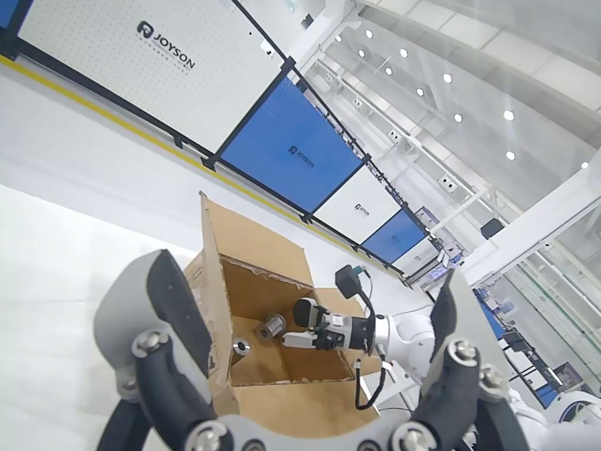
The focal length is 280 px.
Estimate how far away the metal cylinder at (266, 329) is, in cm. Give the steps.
Real size ≈ 7.5 cm
Opposite edges: (257, 337), (283, 317)
Size in the image = √((283 - 257)² + (337 - 317)²) = 33 px
Distance = focal length · real size / size in the image = 280 · 7.5 / 33 = 63.6 cm
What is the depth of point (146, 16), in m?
1.609
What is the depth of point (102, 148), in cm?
162.2
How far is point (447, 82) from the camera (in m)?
5.537
